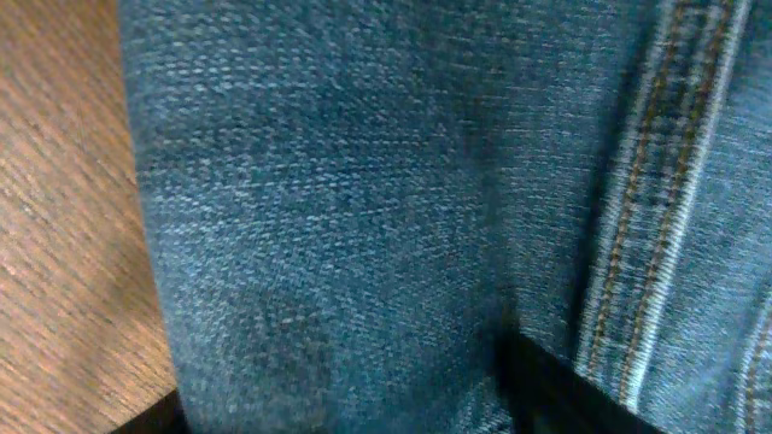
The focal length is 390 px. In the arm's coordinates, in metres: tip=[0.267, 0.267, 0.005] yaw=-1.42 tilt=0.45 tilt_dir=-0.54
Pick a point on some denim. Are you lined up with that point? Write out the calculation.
Denim: at (387, 142)
Where the gripper would land: (383, 356)
Error right in the image ≈ -0.003 m
Error up in the image ≈ 0.051 m
Image right, in the arm's axes = (cos(yaw), sin(yaw)) = (cos(-1.42), sin(-1.42)) = (0.150, -0.989)
Image up, in the arm's axes = (-sin(yaw), cos(yaw)) = (0.989, 0.150)
Move = error right × image right + error up × image up = -0.003 × (0.150, -0.989) + 0.051 × (0.989, 0.150) = (0.050, 0.011) m
Goal = tip + move = (0.267, 0.267) + (0.050, 0.011) = (0.317, 0.278) m
Distance to move = √(0.050² + 0.011²) = 0.051 m
Lined up (within 0.02 m)? 0.051 ≥ 0.02, so no
